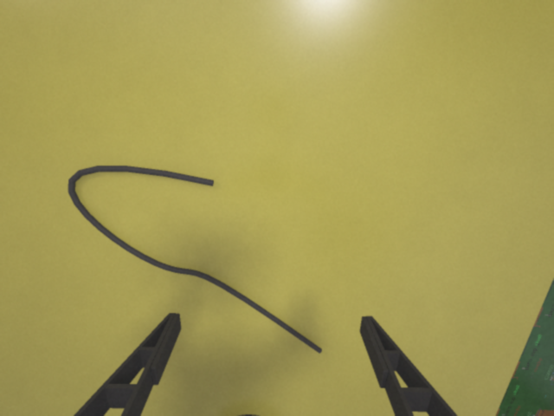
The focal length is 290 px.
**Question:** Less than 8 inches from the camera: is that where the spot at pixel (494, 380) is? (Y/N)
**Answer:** N.

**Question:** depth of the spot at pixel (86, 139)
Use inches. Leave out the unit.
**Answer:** 9.4

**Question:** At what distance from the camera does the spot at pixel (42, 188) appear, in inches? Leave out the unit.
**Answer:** 9.9

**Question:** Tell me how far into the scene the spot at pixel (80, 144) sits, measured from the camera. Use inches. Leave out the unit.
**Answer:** 9.4

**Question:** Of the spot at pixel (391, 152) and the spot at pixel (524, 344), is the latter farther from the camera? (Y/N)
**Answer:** Y.

